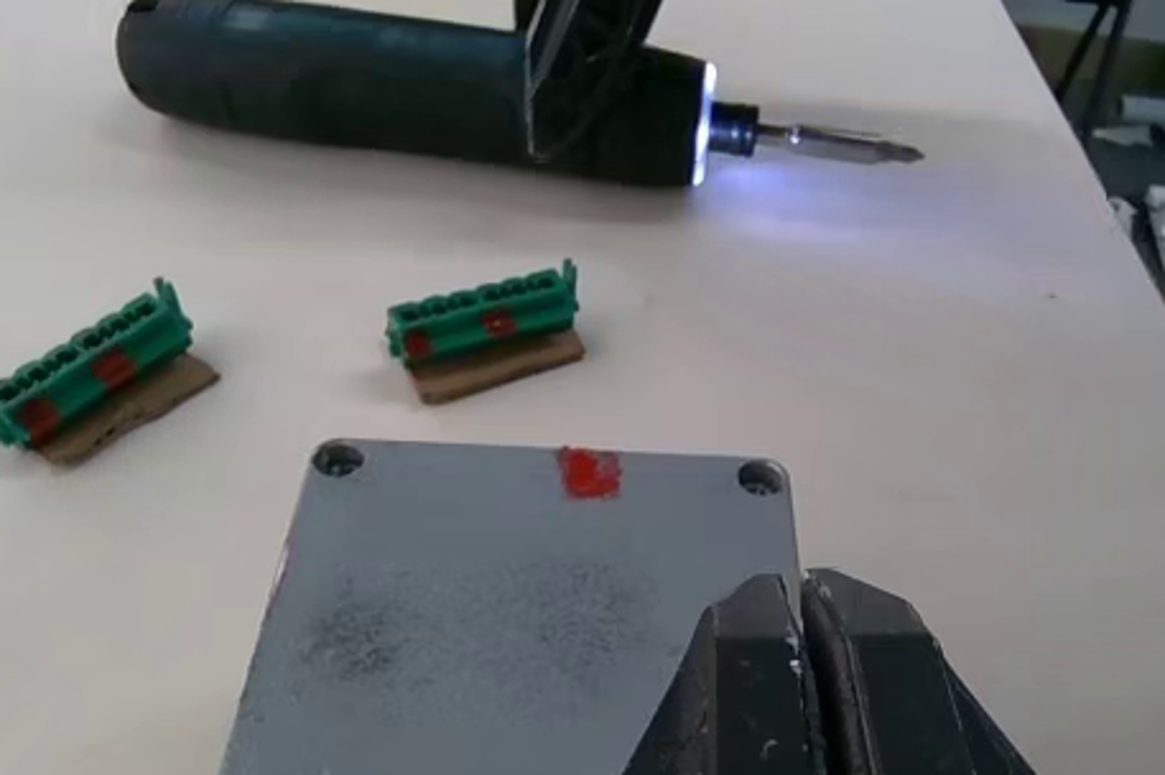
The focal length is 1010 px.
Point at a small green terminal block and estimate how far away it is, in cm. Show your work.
Pixel: (146, 335)
Edge pixels: (71, 340), (106, 396)
Apparent size = √((106 − 71)² + (396 − 340)²) = 66 px
Actual size ≈ 1.4 cm
Distance from the camera = focal length × actual size / apparent size = 1010 × 1.4 / 66 = 21.4 cm
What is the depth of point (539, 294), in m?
0.240
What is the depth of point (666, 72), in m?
0.270
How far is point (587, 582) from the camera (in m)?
0.142
